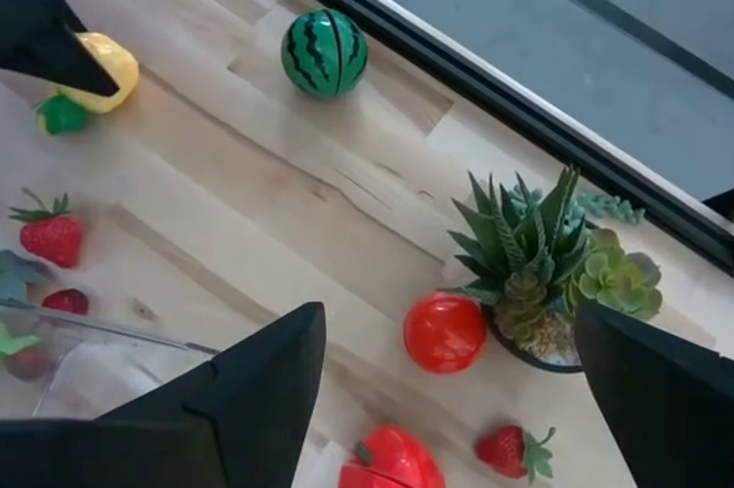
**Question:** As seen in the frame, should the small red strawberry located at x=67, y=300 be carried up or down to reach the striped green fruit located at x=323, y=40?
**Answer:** up

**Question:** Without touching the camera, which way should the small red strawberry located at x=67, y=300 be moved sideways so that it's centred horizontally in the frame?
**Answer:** right

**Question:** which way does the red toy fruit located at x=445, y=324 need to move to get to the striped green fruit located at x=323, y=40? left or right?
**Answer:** left

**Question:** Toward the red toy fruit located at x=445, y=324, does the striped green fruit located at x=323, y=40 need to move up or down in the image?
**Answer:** down

